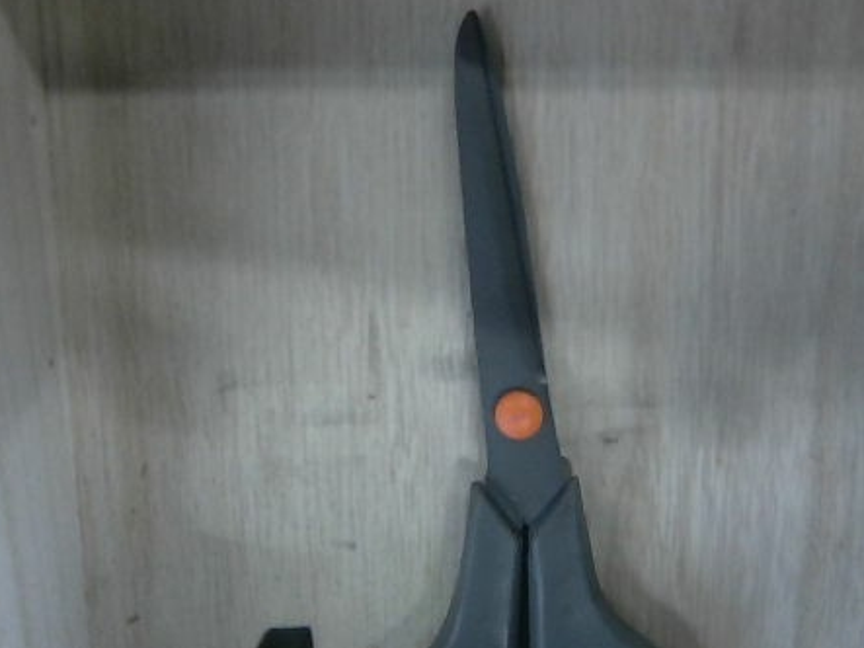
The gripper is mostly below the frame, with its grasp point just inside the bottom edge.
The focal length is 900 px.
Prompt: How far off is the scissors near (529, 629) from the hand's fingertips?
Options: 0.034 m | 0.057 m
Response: 0.034 m

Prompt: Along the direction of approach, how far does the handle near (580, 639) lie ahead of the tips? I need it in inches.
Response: 1.1 in

